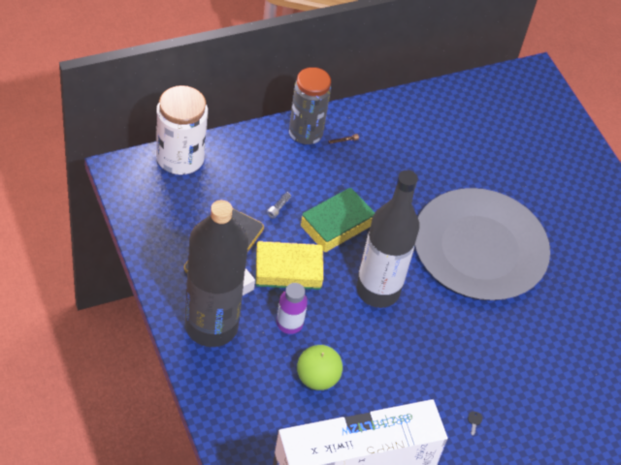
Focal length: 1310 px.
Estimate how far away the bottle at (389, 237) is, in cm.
203.5
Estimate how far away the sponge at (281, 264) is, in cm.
218.3
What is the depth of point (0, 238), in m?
2.937
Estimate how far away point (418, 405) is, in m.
1.768
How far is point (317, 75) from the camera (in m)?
2.286
